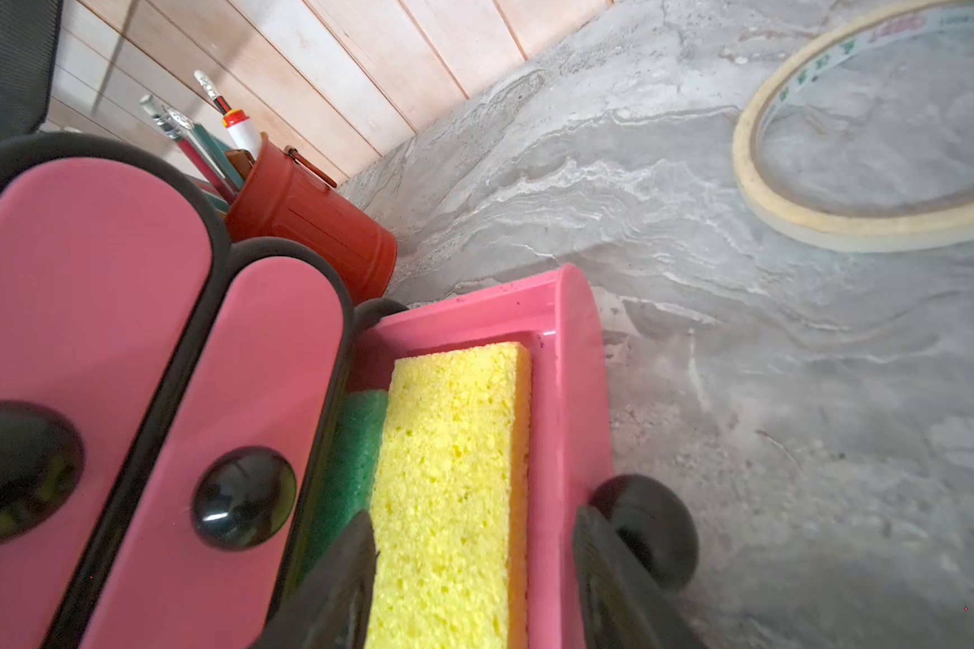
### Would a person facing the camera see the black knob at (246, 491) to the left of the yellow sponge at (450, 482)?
No

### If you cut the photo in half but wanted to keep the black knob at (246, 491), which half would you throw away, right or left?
Right

